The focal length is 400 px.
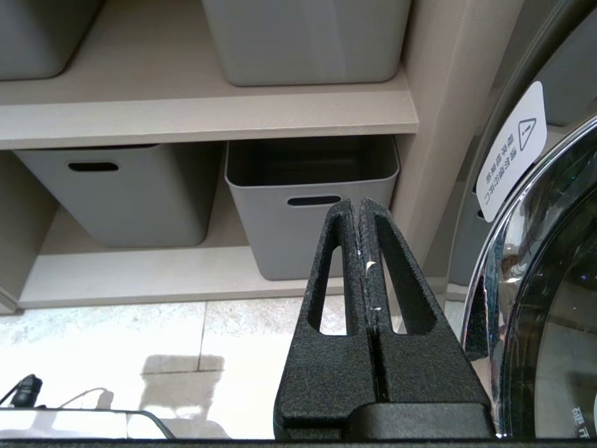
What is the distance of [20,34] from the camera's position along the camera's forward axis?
1.619 feet

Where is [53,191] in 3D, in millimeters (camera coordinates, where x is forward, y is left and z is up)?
(693, 403, 53)

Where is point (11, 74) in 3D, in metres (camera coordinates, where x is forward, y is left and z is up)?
(0.533, 0.361, 0.188)

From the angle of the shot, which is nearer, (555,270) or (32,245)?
(555,270)

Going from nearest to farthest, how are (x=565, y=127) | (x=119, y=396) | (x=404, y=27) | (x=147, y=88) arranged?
(x=565, y=127) < (x=404, y=27) < (x=147, y=88) < (x=119, y=396)

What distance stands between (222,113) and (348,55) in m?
0.163

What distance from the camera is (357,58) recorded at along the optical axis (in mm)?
470

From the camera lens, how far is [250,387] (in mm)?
706

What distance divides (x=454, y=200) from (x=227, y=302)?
1.611 ft

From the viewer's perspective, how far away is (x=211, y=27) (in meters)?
0.454

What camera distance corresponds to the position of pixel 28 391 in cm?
53.6

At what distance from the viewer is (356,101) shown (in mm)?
485

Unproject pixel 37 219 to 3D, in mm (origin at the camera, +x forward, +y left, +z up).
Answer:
(836, 519, 9)

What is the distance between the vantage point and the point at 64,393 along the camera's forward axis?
2.360 ft

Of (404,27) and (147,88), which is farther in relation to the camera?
(147,88)

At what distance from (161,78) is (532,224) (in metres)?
0.477

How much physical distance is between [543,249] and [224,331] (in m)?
0.642

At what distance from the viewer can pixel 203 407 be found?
0.694m

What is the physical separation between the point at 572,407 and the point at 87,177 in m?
0.678

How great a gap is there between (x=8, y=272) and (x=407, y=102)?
74.8 cm

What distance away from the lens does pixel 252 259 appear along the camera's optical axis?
808 millimetres

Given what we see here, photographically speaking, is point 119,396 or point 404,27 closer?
point 404,27

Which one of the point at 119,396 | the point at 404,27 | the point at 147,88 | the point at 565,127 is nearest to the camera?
the point at 565,127
